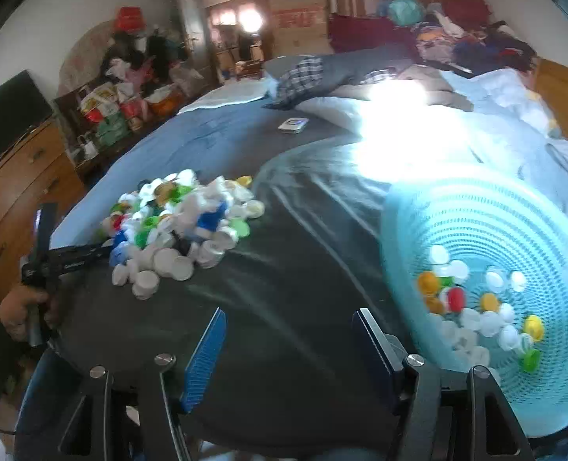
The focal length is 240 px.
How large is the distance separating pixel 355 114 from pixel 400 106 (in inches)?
5.75

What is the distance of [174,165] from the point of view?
0.536 m

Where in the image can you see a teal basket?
[546,389]

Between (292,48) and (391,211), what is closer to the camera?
(391,211)

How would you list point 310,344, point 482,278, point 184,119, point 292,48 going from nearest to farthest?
1. point 310,344
2. point 482,278
3. point 184,119
4. point 292,48

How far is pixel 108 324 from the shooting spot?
0.236 meters

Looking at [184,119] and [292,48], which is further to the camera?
[292,48]

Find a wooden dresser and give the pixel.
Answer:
(15, 181)

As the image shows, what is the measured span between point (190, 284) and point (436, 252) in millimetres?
320

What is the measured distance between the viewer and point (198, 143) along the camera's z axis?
2.020 ft

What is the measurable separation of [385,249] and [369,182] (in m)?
0.275

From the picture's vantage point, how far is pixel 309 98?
0.710 m

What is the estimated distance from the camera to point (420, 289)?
0.775 ft

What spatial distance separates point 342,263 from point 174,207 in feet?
0.875

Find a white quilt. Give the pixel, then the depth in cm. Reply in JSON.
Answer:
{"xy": [467, 134], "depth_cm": 41.0}

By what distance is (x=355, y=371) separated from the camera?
0.193m

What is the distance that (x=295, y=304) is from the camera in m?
0.250

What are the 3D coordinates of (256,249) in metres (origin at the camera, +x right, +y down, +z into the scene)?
(-0.035, 0.025, 0.311)

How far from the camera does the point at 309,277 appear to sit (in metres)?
0.275

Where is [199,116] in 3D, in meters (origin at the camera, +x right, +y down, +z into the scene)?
(-0.324, -0.450, 0.824)
